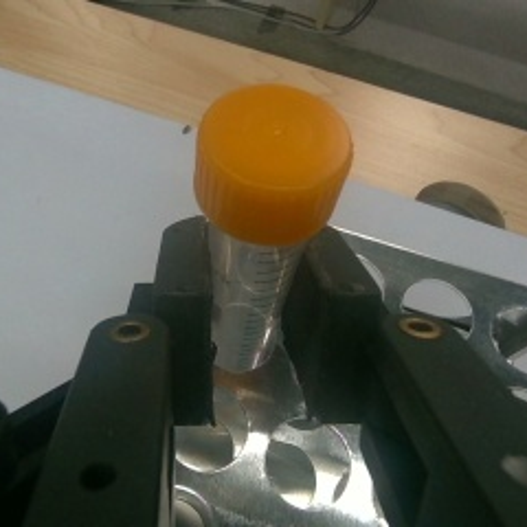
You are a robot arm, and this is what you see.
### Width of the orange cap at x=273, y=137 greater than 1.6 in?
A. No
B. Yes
A

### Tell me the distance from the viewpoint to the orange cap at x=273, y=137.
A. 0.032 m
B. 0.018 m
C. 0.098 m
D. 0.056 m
D

